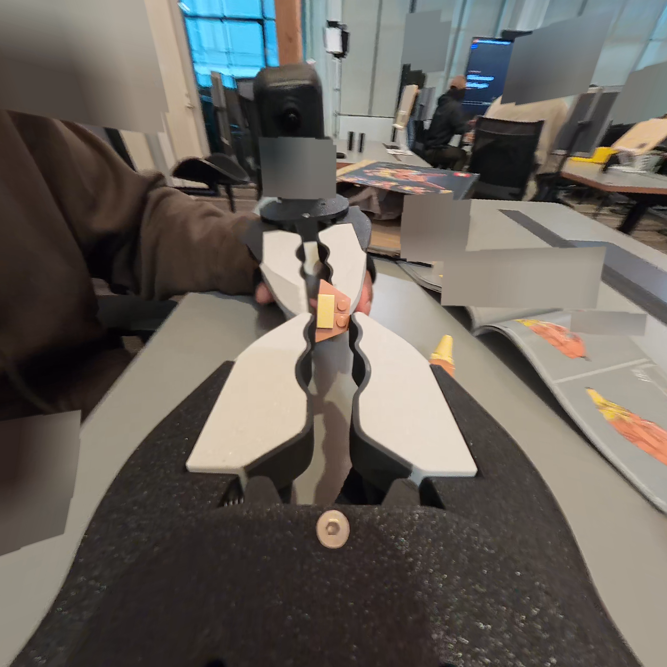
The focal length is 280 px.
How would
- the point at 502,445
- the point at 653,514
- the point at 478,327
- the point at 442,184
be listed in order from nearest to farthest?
the point at 502,445 → the point at 653,514 → the point at 478,327 → the point at 442,184

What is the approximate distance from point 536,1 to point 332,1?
3375mm

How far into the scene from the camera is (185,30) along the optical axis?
2.994m

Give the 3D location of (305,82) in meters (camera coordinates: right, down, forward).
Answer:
(-0.017, -0.156, 0.174)

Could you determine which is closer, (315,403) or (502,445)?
(502,445)

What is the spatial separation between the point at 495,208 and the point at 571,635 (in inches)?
31.97

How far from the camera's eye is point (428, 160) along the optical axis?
3354 mm

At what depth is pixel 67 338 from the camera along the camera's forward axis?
250 millimetres

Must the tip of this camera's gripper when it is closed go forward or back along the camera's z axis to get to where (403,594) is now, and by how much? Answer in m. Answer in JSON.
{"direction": "back", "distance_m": 0.102}

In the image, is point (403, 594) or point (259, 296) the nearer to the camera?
point (403, 594)

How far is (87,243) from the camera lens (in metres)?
0.301

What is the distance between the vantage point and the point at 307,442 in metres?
0.074

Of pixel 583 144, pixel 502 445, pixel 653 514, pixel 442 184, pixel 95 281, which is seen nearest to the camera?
pixel 502 445

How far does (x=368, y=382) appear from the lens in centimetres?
8.8

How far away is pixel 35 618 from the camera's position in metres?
0.127

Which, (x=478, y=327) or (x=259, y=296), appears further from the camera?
(x=478, y=327)

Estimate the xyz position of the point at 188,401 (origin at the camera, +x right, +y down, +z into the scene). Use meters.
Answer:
(-0.041, 0.019, 0.079)

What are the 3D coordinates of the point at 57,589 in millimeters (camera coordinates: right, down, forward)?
(-134, 124, 135)

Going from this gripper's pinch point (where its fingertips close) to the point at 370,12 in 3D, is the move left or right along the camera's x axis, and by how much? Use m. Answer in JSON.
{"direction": "right", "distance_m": 0.665}

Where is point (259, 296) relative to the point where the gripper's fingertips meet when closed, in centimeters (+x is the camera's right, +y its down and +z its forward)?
(-6.9, -2.6, 11.7)

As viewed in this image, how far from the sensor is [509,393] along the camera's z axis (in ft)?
0.796

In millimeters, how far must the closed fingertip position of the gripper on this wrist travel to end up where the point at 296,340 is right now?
43

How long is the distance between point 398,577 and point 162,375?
0.823 ft

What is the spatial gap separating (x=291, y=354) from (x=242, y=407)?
0.087 ft

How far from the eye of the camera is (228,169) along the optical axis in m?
0.475

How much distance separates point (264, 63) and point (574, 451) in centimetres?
615.5

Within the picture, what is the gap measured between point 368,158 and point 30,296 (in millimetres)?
2004
